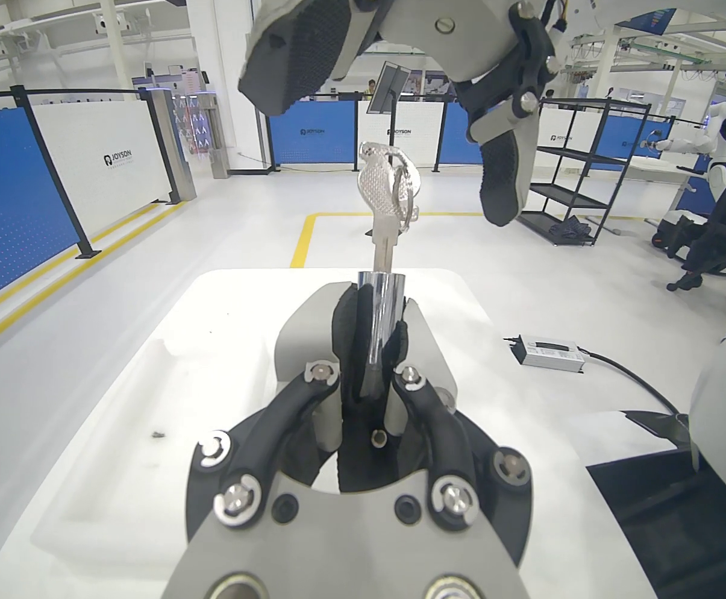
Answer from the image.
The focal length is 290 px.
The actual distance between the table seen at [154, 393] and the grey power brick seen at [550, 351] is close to 1.446 m.
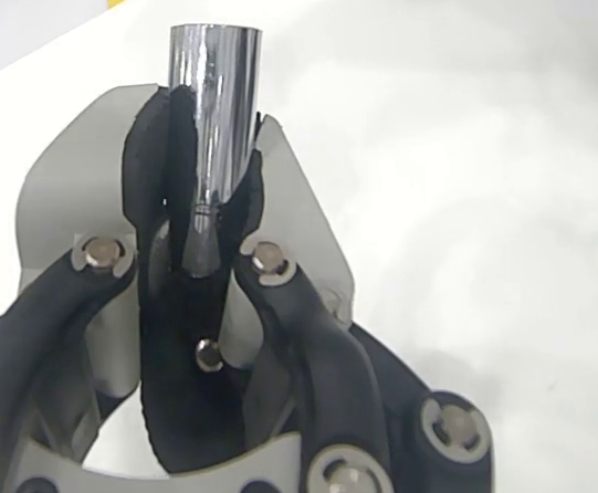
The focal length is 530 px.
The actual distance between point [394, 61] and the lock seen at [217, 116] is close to 0.373 m.
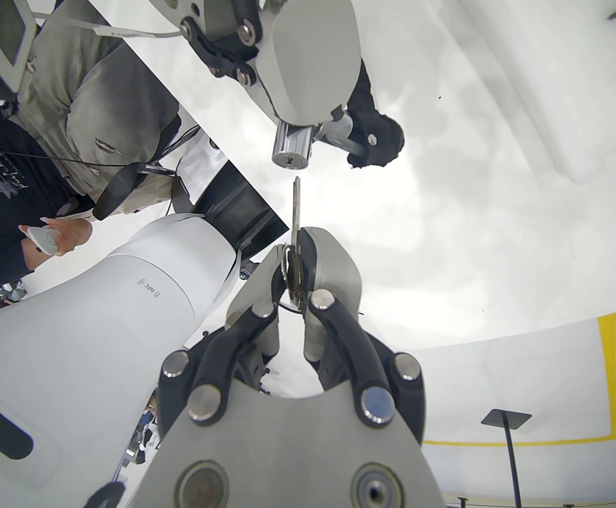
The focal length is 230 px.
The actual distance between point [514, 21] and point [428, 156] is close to 0.158 m.
